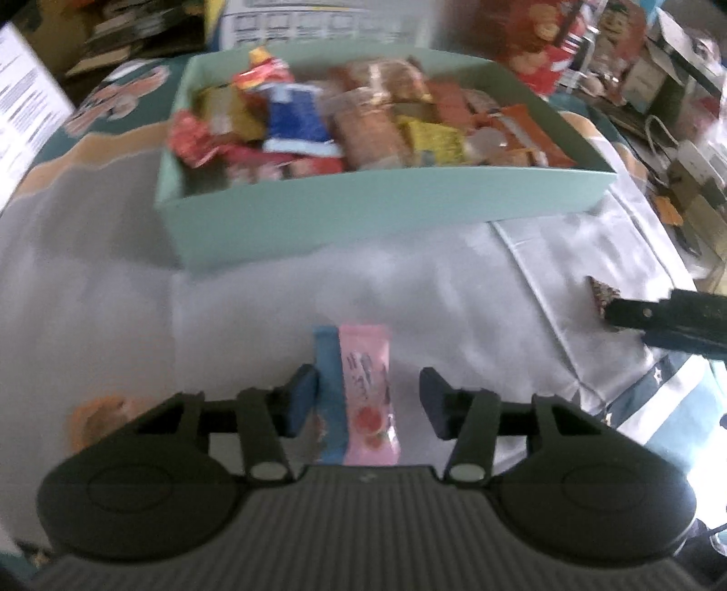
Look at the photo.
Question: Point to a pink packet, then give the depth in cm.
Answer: (370,400), 14.3 cm

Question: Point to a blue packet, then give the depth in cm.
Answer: (330,391), 14.5 cm

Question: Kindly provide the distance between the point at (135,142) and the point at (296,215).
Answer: About 22.6 cm

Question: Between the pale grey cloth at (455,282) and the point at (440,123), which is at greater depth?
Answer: The point at (440,123)

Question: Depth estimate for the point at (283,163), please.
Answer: About 20.9 cm

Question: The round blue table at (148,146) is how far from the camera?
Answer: I don't see a round blue table.

